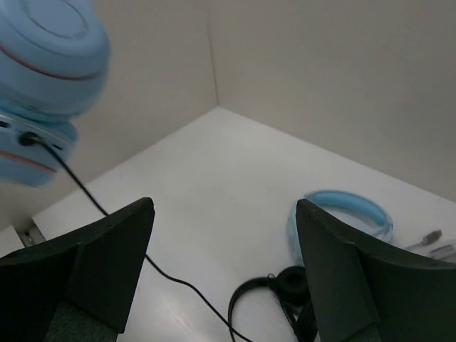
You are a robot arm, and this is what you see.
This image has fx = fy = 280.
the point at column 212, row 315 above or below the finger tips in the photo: Below.
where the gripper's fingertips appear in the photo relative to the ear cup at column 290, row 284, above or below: Above.
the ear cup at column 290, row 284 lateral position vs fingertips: 10 centimetres right.
